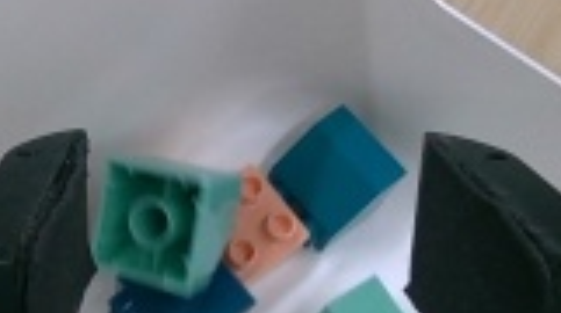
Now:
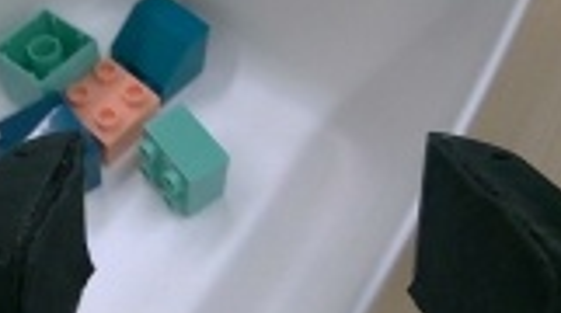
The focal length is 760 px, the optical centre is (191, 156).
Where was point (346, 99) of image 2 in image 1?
out of view
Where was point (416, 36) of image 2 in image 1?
out of view
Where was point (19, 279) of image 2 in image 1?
on the gripper
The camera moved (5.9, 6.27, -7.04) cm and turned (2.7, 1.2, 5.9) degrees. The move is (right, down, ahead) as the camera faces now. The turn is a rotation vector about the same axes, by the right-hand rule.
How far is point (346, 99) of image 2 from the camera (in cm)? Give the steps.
Match in image 1: out of view, so can't triangulate
Depth ≈ 31.9 cm
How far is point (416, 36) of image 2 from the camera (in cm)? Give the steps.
Match in image 1: out of view, so can't triangulate
Depth ≈ 27.2 cm
